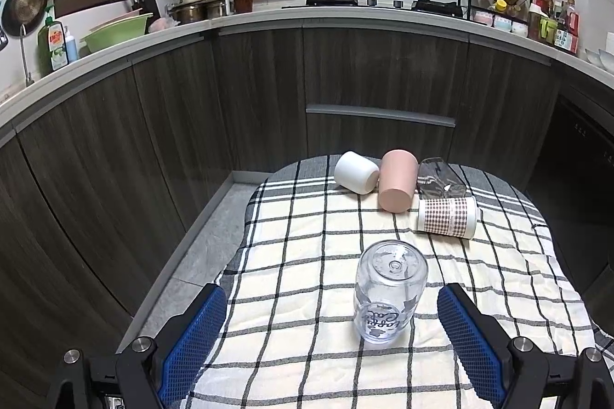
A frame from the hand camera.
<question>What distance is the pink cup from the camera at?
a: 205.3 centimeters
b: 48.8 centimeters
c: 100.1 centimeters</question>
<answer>b</answer>
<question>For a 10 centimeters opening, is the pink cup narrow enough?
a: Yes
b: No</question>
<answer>a</answer>
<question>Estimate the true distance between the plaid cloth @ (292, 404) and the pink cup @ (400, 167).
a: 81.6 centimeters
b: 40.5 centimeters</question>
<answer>b</answer>
